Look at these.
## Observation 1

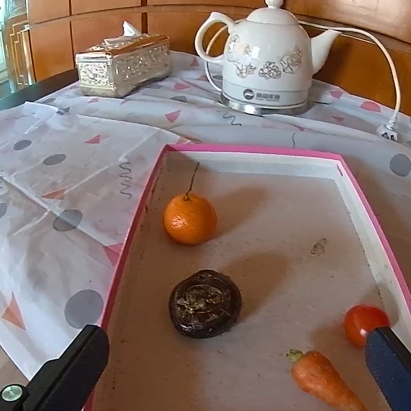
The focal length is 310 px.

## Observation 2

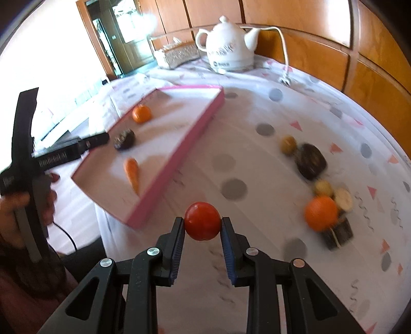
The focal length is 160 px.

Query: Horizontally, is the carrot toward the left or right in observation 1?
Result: right
